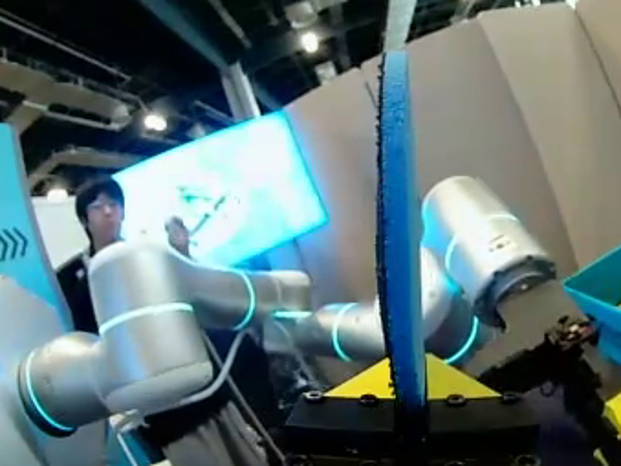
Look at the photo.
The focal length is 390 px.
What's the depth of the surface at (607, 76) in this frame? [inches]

Looks like 64.5 in.

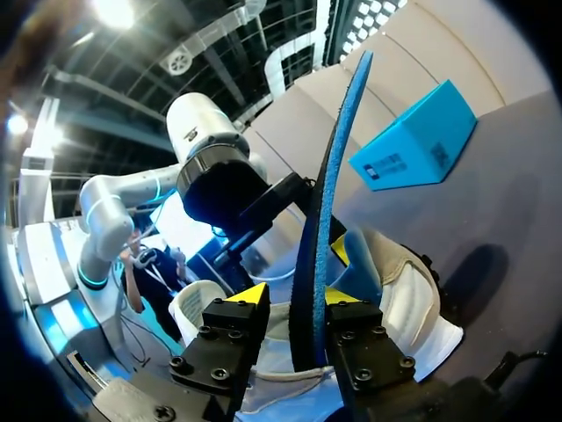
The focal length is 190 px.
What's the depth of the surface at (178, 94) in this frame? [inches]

Looks like 121.3 in.

